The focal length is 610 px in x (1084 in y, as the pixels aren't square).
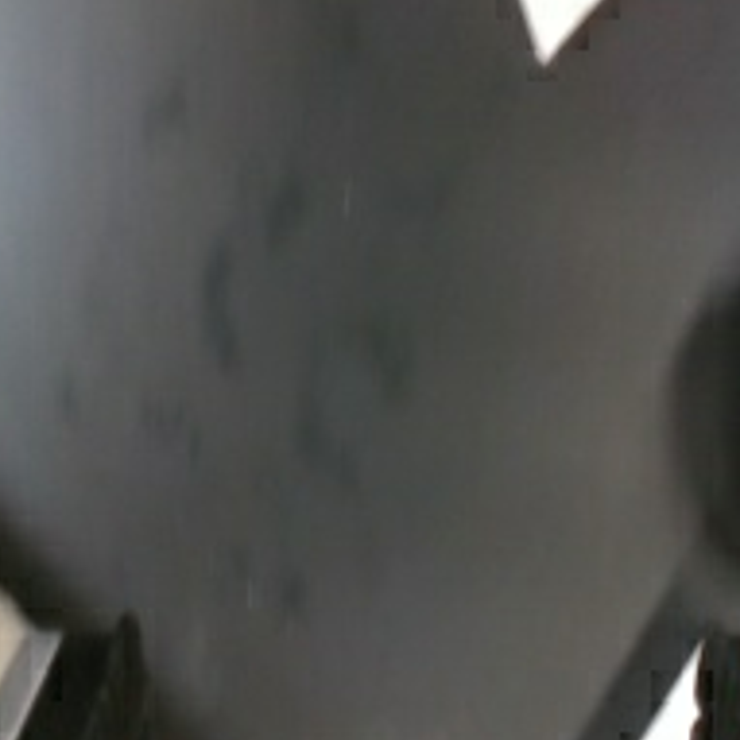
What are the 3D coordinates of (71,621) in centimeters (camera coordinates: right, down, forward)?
(-10.8, 5.1, 22.4)

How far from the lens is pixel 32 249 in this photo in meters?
0.199

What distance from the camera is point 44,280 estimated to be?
0.201m

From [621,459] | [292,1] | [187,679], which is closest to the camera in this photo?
[292,1]

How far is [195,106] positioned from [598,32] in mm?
122

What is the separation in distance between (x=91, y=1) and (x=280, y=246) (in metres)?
0.069

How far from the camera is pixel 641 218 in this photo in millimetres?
191

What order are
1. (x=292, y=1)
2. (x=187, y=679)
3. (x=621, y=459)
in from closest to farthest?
(x=292, y=1)
(x=621, y=459)
(x=187, y=679)

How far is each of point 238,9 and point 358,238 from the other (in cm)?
5.3

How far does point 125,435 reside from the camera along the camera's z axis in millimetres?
210

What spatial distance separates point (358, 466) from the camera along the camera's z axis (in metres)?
0.210

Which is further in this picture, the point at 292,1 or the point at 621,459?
the point at 621,459

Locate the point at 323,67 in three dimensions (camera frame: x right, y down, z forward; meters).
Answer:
(-0.014, -0.052, 0.185)

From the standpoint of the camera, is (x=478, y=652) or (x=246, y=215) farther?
(x=478, y=652)

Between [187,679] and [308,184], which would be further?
[187,679]

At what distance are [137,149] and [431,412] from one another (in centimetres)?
10.5

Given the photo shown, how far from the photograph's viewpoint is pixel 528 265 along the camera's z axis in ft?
0.639

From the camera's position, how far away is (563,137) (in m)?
0.187

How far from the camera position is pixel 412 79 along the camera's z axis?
18.5 centimetres

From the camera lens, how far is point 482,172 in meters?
0.190

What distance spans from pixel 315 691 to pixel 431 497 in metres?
0.061

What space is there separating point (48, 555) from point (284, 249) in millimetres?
107

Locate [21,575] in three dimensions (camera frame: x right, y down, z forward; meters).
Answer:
(-0.124, 0.041, 0.221)
